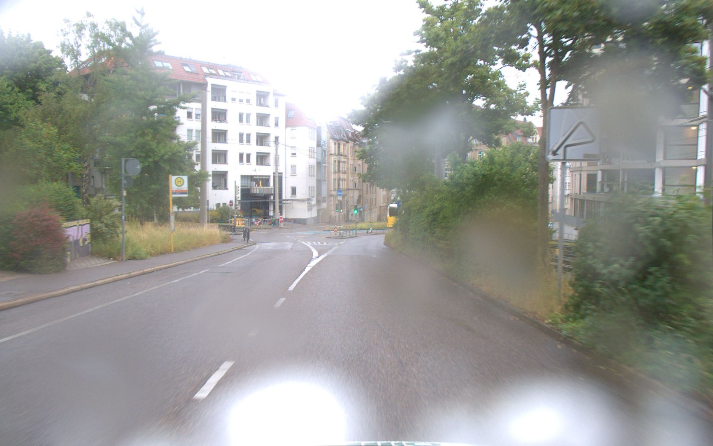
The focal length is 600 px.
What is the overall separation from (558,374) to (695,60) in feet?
26.1

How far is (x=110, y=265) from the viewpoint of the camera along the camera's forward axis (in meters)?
20.7

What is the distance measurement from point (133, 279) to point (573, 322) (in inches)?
510

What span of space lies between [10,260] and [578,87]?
14.7 meters

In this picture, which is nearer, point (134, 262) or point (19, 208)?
point (19, 208)

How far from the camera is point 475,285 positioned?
566 inches

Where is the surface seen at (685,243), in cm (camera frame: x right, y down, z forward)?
(350, 25, 650)

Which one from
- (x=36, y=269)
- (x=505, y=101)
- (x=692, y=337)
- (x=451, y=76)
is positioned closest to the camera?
(x=692, y=337)

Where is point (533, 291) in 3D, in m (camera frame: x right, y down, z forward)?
(3.05, 1.22, 10.68)

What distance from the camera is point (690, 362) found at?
5.72 meters

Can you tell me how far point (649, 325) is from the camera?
6.91 m

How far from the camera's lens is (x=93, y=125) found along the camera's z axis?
44.5 metres

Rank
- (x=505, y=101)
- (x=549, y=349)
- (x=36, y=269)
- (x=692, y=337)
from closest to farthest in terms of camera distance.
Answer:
(x=692, y=337), (x=549, y=349), (x=36, y=269), (x=505, y=101)

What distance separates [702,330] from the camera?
5856 millimetres

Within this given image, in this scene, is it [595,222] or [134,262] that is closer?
[595,222]

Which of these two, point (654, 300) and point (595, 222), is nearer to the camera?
point (654, 300)

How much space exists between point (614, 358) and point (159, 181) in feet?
111

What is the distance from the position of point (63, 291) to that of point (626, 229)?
11.9 metres

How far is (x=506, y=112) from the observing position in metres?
22.0

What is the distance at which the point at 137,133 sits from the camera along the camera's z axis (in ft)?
118

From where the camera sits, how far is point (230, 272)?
64.5ft

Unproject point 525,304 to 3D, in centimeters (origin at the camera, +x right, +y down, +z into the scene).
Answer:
(289, 143, 1061)

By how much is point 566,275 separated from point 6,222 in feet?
46.8
